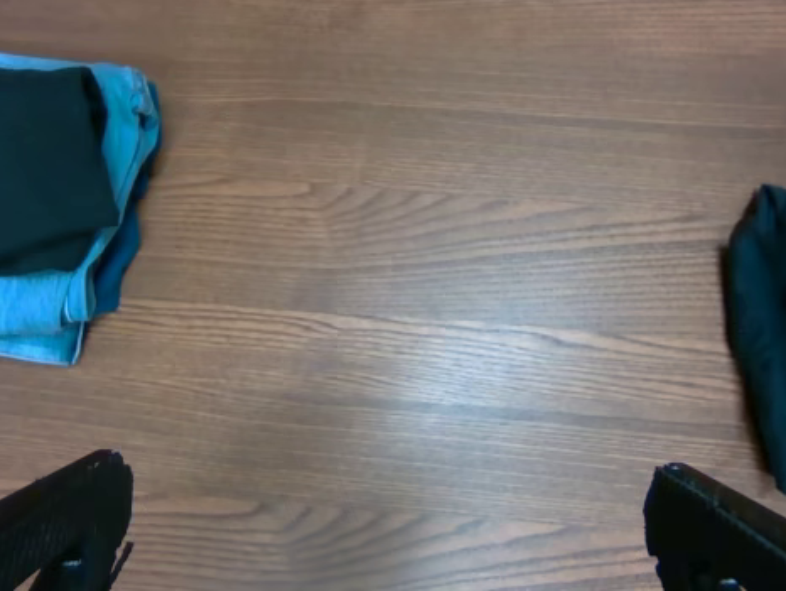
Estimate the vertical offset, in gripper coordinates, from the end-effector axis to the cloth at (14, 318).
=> You'd move 13.4 centimeters down.
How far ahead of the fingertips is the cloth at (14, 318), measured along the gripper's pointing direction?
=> The cloth at (14, 318): 29.7 centimeters.
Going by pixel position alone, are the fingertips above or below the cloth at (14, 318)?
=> In the camera image, the fingertips are below the cloth at (14, 318).
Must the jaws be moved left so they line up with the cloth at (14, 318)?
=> yes
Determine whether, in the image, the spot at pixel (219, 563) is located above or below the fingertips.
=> In the image, the spot at pixel (219, 563) is below the fingertips.
